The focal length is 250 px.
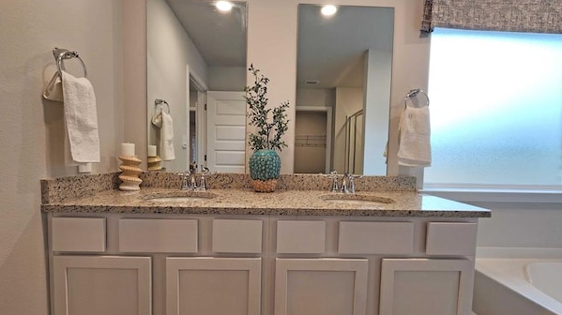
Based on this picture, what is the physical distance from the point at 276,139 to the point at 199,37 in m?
0.79

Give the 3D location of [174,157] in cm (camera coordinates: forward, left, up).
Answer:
(155, 67, 0)

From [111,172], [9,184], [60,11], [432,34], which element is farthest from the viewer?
[432,34]

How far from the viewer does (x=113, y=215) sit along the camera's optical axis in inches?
40.1

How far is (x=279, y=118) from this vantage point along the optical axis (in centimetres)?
149

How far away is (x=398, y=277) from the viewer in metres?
1.09

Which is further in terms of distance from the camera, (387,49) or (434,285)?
(387,49)

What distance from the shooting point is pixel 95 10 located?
123cm

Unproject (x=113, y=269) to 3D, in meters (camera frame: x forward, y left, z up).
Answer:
(1.02, 0.70, -0.47)

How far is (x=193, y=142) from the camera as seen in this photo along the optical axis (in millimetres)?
1557

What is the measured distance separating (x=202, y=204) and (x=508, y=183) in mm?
2089

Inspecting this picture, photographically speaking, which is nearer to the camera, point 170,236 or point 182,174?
point 170,236

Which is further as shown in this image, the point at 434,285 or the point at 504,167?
the point at 504,167

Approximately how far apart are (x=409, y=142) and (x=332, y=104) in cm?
50

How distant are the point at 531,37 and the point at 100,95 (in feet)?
9.05

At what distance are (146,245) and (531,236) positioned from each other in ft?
7.90

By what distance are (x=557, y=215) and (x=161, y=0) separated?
9.74ft

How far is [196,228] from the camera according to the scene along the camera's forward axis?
1.03 metres

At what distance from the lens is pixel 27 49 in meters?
0.89

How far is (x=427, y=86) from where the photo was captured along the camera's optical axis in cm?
158

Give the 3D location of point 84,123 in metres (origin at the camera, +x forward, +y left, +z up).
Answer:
(1.03, 0.84, 0.15)

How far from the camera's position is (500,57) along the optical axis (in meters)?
1.74

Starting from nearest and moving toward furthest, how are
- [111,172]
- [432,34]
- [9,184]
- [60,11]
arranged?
[9,184] < [60,11] < [111,172] < [432,34]
